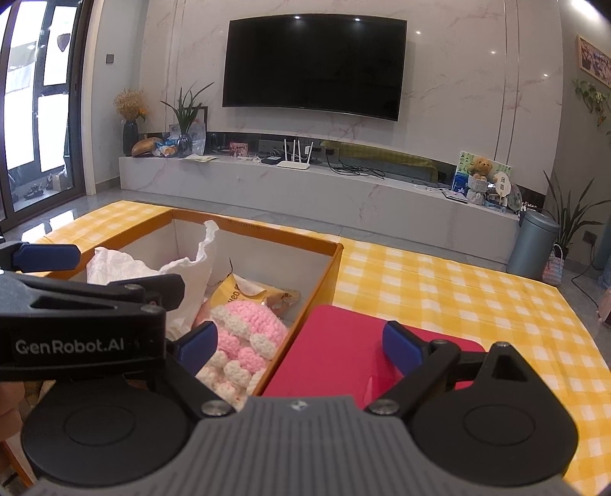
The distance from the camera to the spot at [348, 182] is 156.0 centimetres.
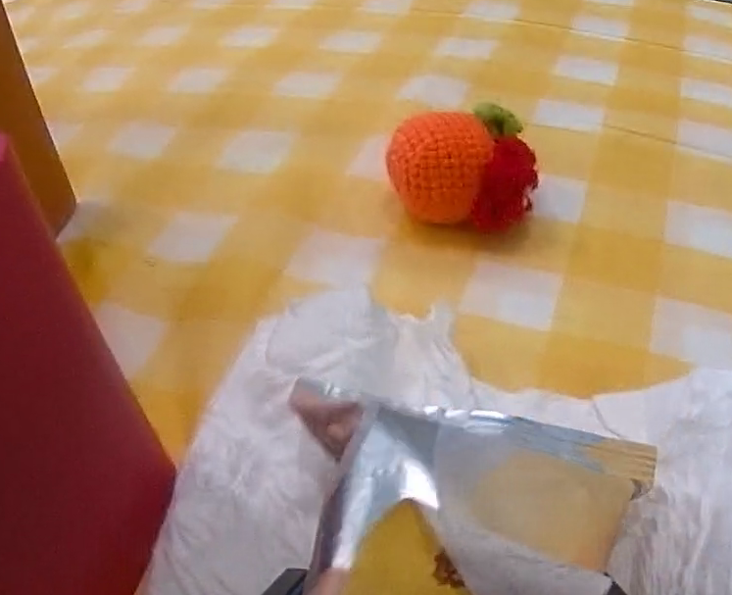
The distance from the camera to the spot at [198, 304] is 24.2 centimetres.
